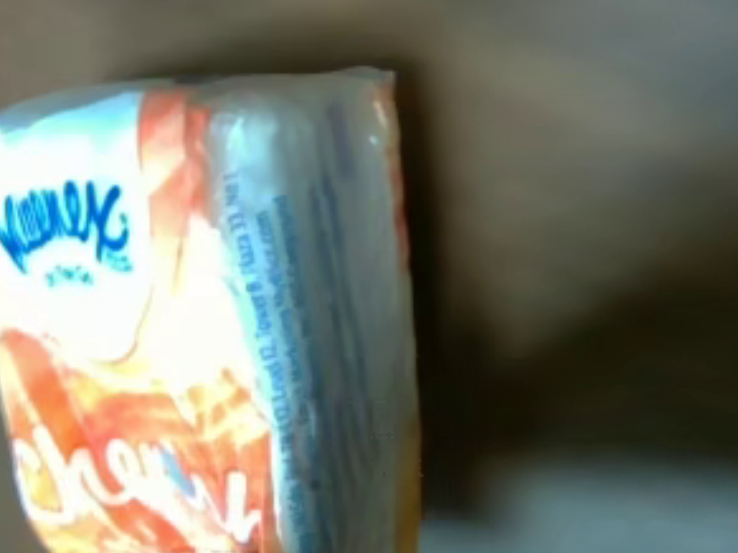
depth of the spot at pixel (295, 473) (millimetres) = 81
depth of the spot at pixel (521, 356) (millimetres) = 96
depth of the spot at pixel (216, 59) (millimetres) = 102
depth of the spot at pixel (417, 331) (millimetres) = 103
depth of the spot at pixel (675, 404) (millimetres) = 88
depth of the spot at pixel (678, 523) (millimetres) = 94
